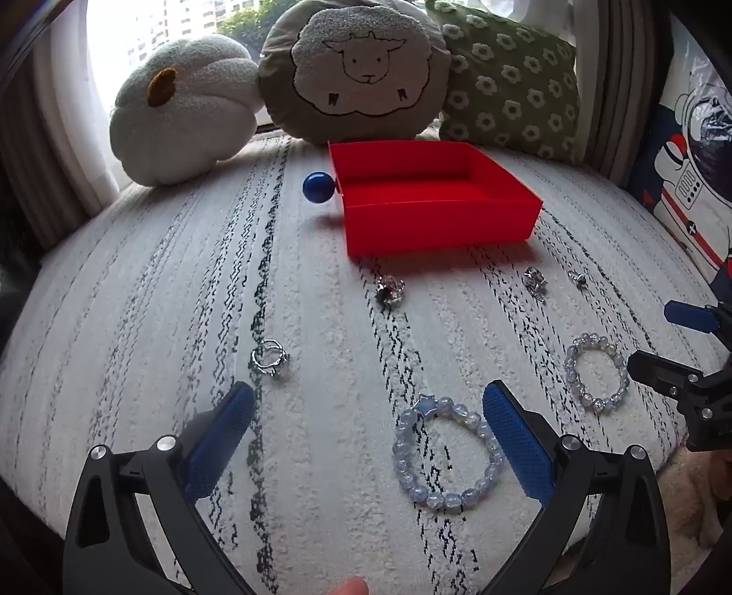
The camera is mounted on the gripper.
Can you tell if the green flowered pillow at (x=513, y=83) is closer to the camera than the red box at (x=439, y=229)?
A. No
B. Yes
A
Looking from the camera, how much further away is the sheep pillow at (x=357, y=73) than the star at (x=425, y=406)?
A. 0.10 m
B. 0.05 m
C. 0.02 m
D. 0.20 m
D
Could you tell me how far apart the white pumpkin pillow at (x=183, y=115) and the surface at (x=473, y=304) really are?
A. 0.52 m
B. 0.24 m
A
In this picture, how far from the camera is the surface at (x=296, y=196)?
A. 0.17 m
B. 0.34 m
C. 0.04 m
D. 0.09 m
B
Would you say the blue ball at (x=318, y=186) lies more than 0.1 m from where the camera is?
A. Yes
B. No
A
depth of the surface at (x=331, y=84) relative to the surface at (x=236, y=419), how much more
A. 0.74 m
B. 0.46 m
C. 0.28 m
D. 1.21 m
C
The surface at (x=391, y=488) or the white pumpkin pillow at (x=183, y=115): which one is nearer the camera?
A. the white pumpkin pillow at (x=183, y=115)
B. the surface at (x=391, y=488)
B
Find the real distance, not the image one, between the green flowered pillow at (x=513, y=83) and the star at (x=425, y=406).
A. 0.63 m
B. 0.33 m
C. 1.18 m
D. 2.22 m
A
